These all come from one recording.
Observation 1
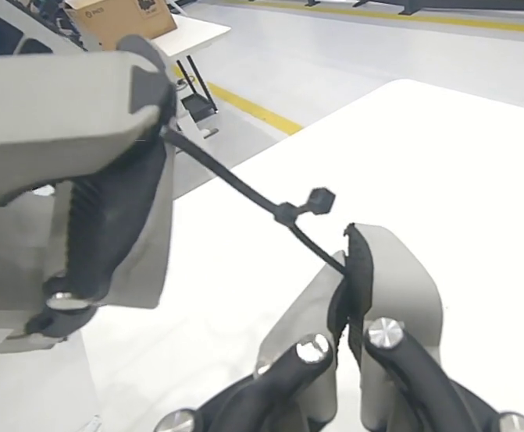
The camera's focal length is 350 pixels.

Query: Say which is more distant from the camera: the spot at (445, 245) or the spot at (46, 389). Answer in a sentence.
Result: Of the spot at (445, 245) and the spot at (46, 389), the one with the larger depth is the spot at (46, 389).
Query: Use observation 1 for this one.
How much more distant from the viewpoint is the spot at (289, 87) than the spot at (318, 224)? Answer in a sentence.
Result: Compared with the spot at (318, 224), the spot at (289, 87) is farther from the lens by 2026 mm.
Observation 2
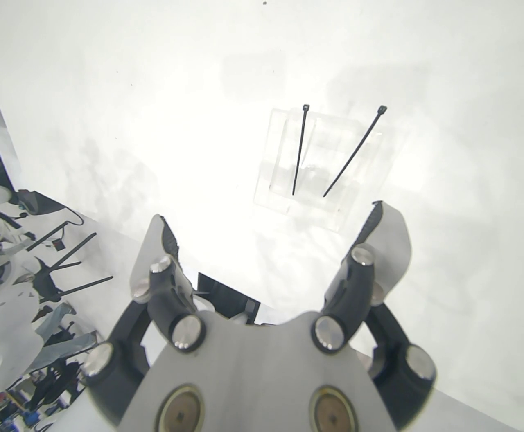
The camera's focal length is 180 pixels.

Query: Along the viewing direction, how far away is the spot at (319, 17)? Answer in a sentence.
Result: The image puts the spot at (319, 17) at a depth of 157 mm.
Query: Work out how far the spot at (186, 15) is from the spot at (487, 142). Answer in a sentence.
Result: The direct distance between the spot at (186, 15) and the spot at (487, 142) works out to 307 mm.
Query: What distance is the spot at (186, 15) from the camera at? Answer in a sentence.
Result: Measured from the camera, the spot at (186, 15) is 191 mm away.
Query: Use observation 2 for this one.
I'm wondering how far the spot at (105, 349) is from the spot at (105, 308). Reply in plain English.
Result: Straight-line distance, the spot at (105, 308) to the spot at (105, 349): 3415 mm.
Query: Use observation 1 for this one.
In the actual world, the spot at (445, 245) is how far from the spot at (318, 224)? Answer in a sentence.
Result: Measured in 3D, the distance from the spot at (445, 245) to the spot at (318, 224) is 142 mm.
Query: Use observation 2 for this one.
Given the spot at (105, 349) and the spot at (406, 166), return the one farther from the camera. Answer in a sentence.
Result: Seen from the camera, of the spot at (105, 349) and the spot at (406, 166) the further one is the spot at (406, 166).
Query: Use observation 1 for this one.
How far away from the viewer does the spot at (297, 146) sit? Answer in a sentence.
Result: From the lens, the spot at (297, 146) is about 521 mm away.
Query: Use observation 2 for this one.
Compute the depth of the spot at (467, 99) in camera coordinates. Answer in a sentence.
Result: Looking through the camera, the spot at (467, 99) is about 144 mm away.
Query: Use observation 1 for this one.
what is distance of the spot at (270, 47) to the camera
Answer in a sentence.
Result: The spot at (270, 47) lies at roughly 3065 mm from the camera.
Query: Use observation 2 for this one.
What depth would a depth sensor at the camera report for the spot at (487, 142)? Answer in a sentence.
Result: The spot at (487, 142) appears at a camera distance of 148 mm.
